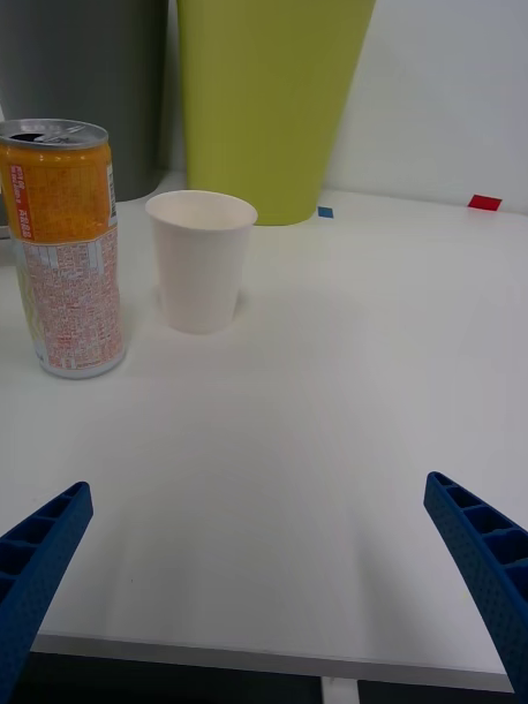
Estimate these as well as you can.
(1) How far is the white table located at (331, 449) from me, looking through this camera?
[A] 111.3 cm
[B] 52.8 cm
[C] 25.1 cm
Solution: [C] 25.1 cm
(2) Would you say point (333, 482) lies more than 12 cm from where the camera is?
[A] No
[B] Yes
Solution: [B] Yes
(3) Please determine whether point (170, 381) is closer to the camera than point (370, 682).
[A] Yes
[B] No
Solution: [B] No
